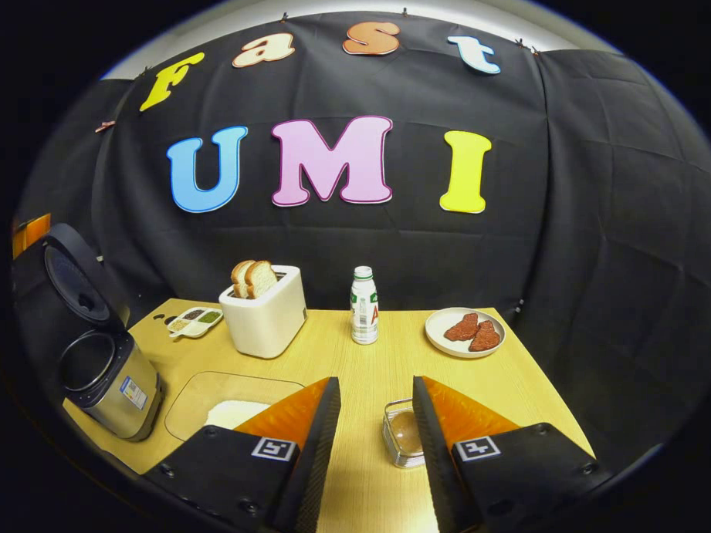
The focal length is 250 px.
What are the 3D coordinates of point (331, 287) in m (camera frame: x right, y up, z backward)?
(-0.082, -0.080, -0.841)

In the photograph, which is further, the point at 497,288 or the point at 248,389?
the point at 497,288

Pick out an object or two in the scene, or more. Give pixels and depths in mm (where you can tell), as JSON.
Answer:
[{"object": "white toaster", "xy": [265, 315], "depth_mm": 478}, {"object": "bottle", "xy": [364, 305], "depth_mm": 539}, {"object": "open steel rice cooker", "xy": [102, 365]}, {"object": "pale wooden table", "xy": [344, 357], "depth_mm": 528}]

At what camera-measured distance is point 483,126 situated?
0.64m

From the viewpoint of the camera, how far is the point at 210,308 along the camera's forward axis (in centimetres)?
68.4

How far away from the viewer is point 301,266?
81.5cm

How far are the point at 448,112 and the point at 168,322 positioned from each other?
1178mm

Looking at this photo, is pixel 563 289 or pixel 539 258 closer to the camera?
pixel 563 289

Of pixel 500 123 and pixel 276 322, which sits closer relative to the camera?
pixel 276 322

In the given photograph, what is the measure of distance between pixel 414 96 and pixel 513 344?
2.931 feet

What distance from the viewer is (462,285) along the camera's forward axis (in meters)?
0.84

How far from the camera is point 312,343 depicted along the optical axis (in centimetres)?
58.1

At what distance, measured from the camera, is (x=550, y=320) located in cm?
70.6

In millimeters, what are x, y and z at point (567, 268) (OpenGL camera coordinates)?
(747, -1, -643)

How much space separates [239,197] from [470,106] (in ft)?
2.81

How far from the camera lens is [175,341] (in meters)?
0.52

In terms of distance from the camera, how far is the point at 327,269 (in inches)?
32.25

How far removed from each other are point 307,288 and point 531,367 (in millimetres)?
725
